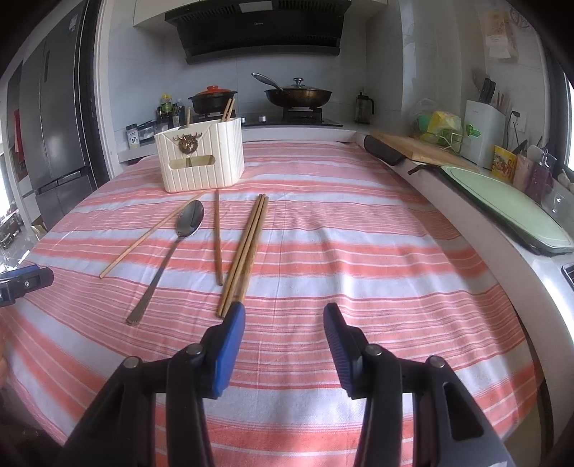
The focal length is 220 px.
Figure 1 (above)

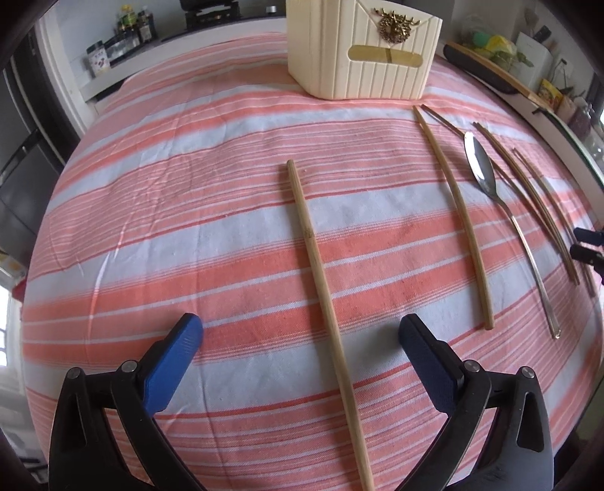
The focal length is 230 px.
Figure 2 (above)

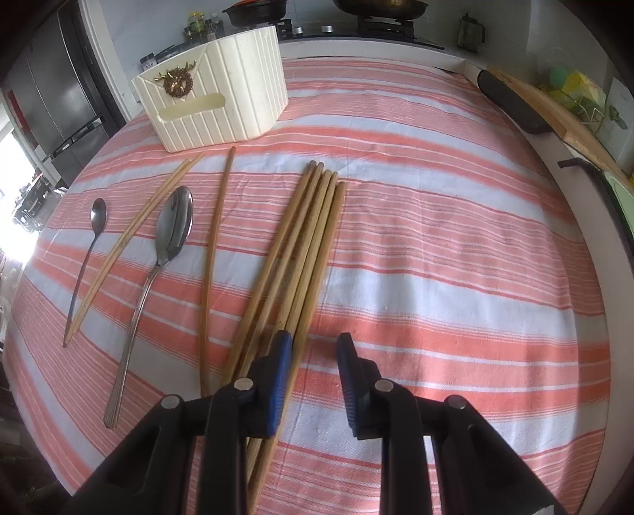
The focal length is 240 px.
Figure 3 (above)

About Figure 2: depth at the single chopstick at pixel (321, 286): 0.117 meters
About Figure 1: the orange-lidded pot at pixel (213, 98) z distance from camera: 0.826 meters
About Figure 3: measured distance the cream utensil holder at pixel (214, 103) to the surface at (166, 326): 0.218 meters
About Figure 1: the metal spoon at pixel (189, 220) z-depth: 0.280 meters
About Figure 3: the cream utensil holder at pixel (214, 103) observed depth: 0.191 meters
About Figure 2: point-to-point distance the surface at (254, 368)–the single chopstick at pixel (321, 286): 0.052 meters
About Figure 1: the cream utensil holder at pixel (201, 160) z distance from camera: 0.362 meters
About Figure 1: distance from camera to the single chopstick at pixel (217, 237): 0.264 meters
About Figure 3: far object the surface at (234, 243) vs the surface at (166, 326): the surface at (234, 243)
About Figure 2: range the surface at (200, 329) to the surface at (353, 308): 0.077 meters
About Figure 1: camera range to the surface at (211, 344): 0.079 meters
